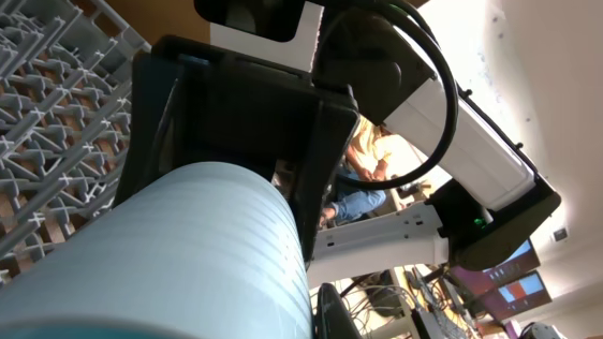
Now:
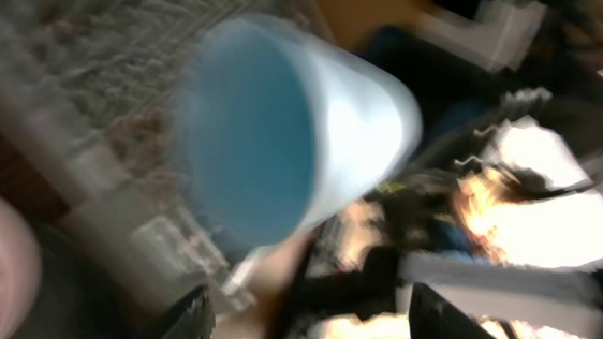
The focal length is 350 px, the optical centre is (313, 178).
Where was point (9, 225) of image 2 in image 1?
out of view
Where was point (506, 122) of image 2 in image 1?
moved
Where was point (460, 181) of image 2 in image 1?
moved
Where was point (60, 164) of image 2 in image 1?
out of view
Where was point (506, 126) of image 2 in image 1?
moved
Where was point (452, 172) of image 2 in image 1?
moved
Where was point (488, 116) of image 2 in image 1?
moved
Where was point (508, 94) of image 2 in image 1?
moved
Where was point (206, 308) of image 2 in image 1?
on the gripper
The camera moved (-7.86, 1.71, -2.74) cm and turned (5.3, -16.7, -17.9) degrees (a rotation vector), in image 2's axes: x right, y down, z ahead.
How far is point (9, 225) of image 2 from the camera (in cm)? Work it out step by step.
Match in image 1: out of view, so can't triangulate
Depth ≈ 22.5 cm
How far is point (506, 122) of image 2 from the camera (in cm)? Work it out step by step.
Match in image 1: it moved, so can't triangulate
Depth ≈ 18.4 cm
